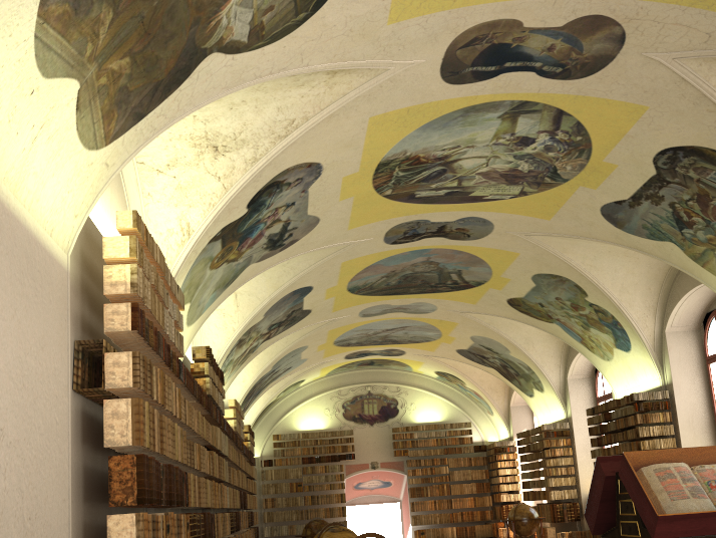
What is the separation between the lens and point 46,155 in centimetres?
727

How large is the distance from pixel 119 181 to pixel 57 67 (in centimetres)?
529

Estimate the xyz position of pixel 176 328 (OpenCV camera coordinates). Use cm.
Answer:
(-254, 84, 1244)

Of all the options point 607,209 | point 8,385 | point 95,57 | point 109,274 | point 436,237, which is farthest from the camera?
point 436,237

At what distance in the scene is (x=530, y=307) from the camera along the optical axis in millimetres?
24655

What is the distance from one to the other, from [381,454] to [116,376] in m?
30.1

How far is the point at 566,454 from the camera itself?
28320 mm

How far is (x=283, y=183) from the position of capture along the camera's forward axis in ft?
45.6

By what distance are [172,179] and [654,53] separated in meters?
6.77

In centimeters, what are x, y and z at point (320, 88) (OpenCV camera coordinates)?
(-49, -236, 1185)

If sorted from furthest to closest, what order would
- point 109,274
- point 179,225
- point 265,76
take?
point 179,225
point 265,76
point 109,274

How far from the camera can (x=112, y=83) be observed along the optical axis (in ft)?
25.7

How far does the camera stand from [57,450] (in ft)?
24.8

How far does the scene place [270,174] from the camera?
520 inches

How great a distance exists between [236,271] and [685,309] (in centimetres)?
1105

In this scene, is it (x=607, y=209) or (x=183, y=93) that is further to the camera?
(x=607, y=209)

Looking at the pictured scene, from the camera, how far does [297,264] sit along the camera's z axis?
19642 millimetres

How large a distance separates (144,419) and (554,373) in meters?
22.1

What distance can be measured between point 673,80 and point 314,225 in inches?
276

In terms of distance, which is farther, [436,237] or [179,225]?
[436,237]

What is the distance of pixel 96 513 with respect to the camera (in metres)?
9.29

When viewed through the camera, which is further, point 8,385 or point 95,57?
point 95,57

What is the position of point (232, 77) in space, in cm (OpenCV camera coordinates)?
(-137, -207, 980)
